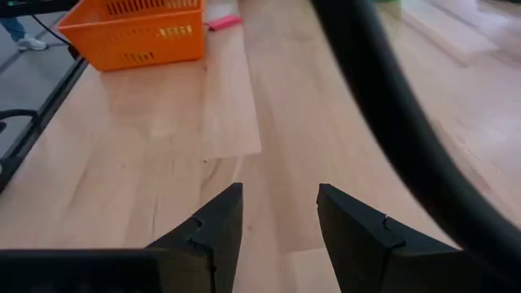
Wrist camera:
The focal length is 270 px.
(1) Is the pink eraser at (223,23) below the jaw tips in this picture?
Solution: no
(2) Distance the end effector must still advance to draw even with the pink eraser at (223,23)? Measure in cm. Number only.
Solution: 31.3
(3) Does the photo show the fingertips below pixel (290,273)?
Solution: no
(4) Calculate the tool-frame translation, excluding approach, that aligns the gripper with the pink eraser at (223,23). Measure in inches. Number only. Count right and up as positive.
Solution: (-2.4, 3.5)
